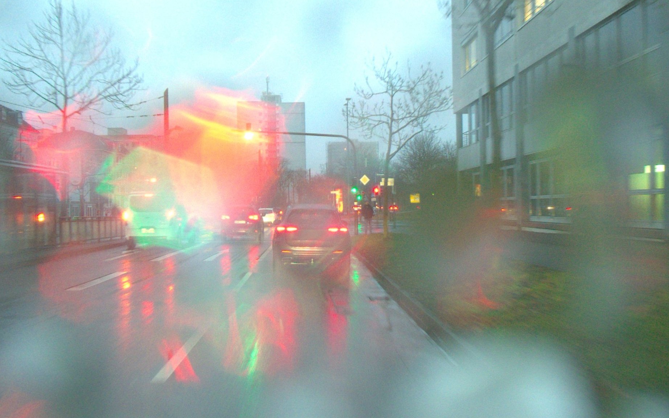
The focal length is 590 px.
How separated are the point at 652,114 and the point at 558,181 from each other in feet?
24.1

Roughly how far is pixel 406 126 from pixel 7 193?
44.9ft

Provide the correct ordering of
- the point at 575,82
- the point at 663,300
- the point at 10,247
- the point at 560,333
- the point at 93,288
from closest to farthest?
1. the point at 560,333
2. the point at 663,300
3. the point at 93,288
4. the point at 10,247
5. the point at 575,82

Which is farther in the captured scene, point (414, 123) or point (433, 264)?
point (414, 123)

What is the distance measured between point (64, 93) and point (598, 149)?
63.2 feet

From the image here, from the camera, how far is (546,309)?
6.88 meters

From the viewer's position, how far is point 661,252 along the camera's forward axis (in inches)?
493

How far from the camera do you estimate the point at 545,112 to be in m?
23.4

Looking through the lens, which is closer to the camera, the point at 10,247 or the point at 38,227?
the point at 10,247

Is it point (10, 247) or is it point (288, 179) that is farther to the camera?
point (10, 247)

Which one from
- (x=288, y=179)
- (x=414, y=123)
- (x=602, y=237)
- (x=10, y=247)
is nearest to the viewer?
(x=288, y=179)

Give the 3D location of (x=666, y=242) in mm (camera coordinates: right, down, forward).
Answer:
(8448, 820, 14890)

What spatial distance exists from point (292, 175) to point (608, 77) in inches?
483

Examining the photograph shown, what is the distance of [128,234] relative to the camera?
71.5ft

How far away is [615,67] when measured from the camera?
18.2 m

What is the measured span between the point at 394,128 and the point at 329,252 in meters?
10.5

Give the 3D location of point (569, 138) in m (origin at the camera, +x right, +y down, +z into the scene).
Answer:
(8.63, -2.47, 21.45)

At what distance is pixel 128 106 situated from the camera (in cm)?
2217

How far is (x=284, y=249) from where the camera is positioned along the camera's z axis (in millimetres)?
12983

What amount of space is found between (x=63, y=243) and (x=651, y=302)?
18011mm

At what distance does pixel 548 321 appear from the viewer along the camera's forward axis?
6.45 m

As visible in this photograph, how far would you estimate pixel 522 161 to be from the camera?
2588cm

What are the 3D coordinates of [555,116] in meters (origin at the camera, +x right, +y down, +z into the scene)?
(8.55, -3.43, 22.61)
